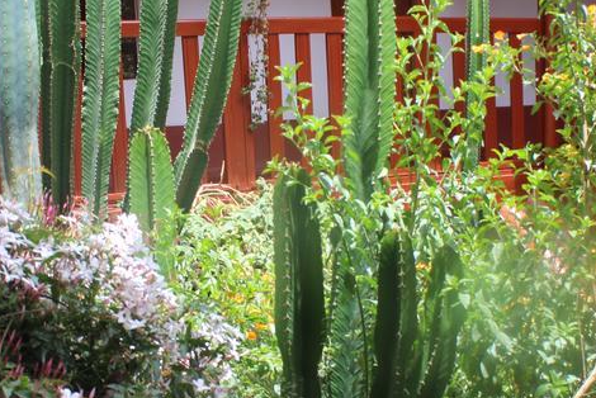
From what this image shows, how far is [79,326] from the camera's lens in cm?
236

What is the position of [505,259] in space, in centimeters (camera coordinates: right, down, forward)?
(54, 16, 297)

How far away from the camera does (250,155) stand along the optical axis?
6.62m

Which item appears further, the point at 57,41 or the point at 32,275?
the point at 57,41

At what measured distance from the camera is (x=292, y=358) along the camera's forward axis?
2.73 metres

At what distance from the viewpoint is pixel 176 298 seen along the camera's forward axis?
8.47 feet

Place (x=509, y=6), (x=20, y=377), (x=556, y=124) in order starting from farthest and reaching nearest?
(x=509, y=6), (x=556, y=124), (x=20, y=377)

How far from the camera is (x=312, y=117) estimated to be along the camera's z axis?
9.84ft

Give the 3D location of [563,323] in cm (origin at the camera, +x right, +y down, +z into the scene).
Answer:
(71, 33, 303)

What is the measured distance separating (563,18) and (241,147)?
3.60m

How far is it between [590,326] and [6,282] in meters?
1.64

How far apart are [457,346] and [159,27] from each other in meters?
2.24

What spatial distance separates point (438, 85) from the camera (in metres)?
3.05

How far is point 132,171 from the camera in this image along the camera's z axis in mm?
3498

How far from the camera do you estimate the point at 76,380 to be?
7.70 feet

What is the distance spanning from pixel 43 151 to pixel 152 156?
1.32 metres

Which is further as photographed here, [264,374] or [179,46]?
[179,46]

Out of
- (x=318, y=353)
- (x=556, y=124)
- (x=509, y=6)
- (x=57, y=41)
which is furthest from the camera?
(x=509, y=6)

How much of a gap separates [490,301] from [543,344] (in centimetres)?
19

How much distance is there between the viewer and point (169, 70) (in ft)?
15.3

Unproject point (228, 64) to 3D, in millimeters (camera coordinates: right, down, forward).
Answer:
(-276, -536, 4496)

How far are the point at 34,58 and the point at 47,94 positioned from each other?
0.36 m

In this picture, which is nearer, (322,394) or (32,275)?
(32,275)
